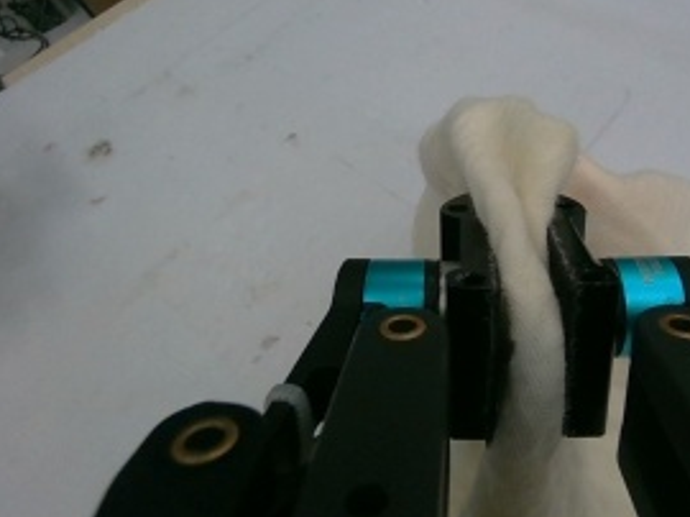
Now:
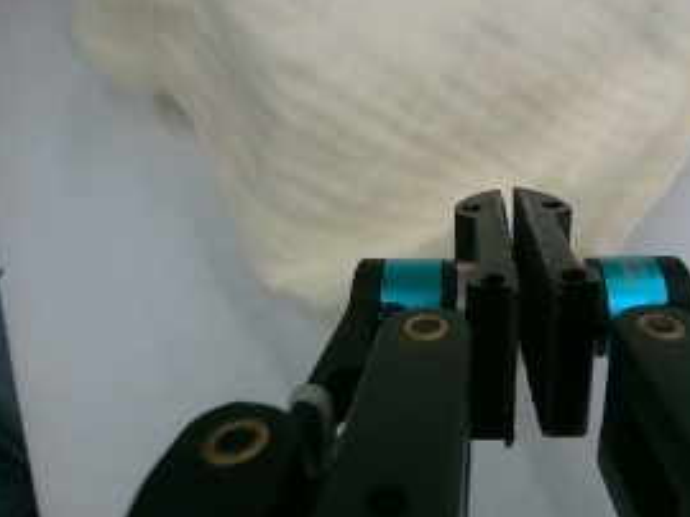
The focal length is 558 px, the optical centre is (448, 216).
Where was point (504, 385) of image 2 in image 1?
on the gripper
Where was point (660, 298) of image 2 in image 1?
on the gripper
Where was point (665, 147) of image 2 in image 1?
hidden
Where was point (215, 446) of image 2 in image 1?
on the gripper
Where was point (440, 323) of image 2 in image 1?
on the gripper
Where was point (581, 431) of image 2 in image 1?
on the gripper
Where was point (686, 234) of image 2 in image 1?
hidden
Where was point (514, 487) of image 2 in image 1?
out of view
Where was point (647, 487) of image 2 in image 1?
on the gripper
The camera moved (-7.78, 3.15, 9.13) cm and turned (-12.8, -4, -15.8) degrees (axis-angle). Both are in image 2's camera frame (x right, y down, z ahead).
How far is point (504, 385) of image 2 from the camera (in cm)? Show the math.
Same point in image 1: it moves with the camera, so can't triangulate
Depth by eye ~ 8.0 cm
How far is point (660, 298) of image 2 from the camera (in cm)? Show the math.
Same point in image 1: it moves with the camera, so can't triangulate
Depth by eye ~ 8.0 cm
